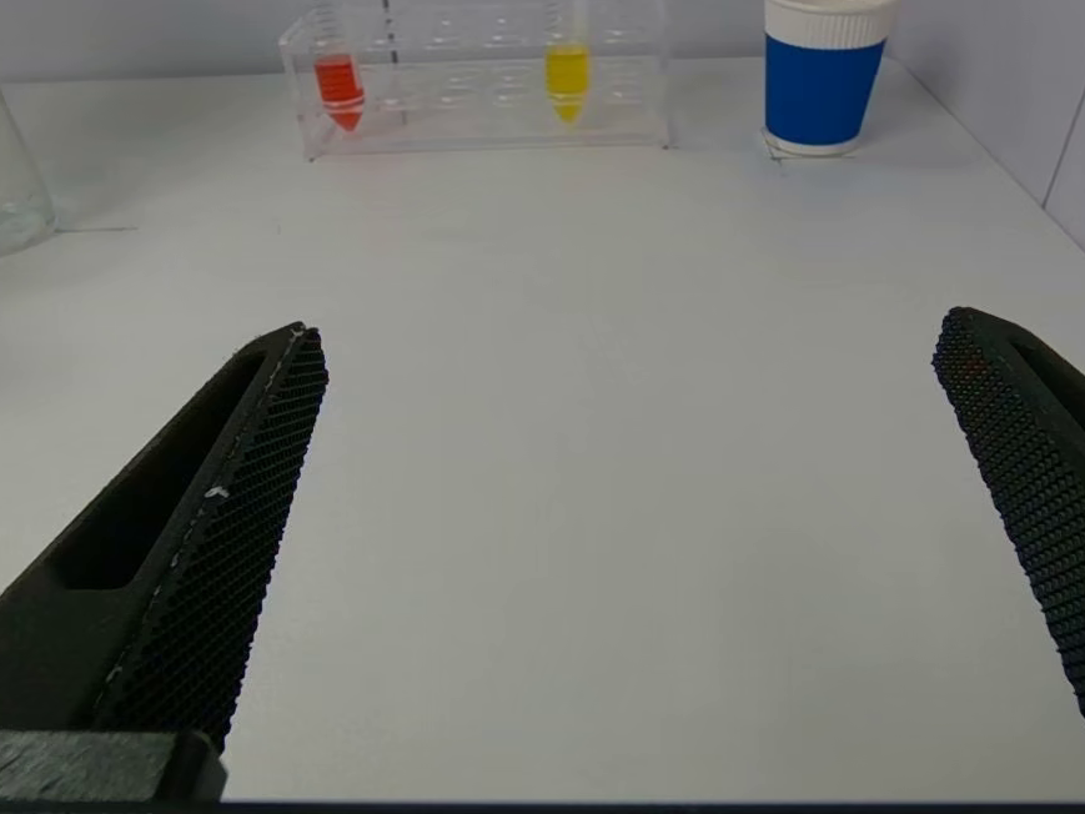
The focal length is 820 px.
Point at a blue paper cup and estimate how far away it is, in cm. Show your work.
Position in the image: (830, 10)
Endpoints: (765, 64), (878, 64)
Size in the image = 878 − 765 = 113 px
Real size ≈ 6.3 cm
Depth = focal length × real size / size in the image = 820 × 6.3 / 113 = 45.7 cm
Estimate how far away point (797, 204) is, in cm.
45.4
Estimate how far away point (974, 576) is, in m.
0.255
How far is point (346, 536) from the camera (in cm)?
27.7
